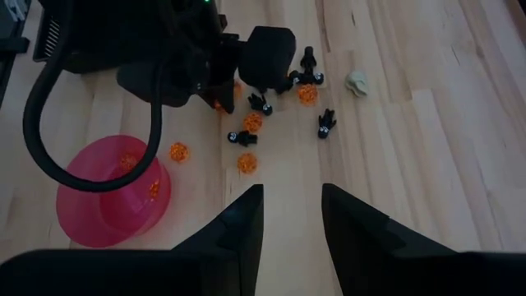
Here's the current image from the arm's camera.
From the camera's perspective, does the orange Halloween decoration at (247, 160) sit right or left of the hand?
left

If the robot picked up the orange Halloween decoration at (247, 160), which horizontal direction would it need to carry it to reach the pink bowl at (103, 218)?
left

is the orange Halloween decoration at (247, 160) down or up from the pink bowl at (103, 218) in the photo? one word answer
up

